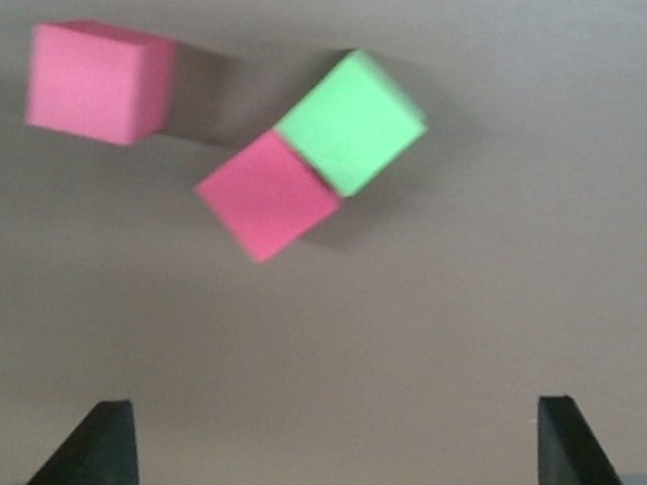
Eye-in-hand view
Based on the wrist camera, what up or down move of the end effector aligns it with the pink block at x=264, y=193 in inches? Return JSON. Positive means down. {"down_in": -0.5}
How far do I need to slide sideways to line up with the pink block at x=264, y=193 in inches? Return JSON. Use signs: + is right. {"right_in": -2.2}
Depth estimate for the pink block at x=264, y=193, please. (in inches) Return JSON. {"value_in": 15.5}
